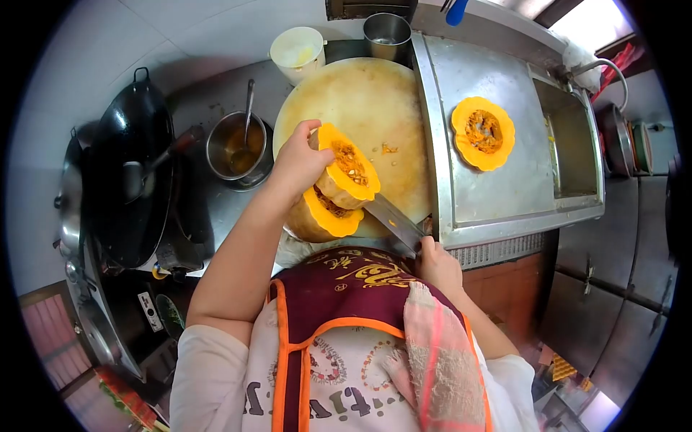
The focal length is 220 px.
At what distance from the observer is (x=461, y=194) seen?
1.330ft

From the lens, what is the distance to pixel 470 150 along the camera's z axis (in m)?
0.374

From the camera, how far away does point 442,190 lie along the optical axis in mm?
389

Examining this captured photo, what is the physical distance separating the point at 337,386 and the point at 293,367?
0.041 m

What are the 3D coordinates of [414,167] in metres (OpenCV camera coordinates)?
(0.144, -0.089, 0.441)

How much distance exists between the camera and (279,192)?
250mm

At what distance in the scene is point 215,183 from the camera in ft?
1.715

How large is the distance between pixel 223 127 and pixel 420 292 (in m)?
0.515

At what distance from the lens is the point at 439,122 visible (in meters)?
0.378

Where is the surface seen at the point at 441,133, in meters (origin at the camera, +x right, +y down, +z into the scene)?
(0.185, -0.146, 0.382)

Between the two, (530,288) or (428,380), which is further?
(530,288)

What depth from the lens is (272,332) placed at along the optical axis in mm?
191

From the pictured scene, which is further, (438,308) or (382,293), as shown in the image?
(382,293)

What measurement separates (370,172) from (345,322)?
0.964 feet

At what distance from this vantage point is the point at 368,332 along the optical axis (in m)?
0.193

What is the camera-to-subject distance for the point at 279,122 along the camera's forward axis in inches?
17.26

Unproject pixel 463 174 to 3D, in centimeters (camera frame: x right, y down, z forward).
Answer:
(24.0, -7.1, 40.2)

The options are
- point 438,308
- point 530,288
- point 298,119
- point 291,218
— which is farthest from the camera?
point 530,288

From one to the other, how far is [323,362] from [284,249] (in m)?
0.353

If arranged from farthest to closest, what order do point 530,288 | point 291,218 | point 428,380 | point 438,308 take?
point 530,288, point 291,218, point 438,308, point 428,380

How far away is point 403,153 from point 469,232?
8.36 inches

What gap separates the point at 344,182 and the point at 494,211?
0.341 m

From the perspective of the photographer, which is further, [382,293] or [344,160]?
[344,160]
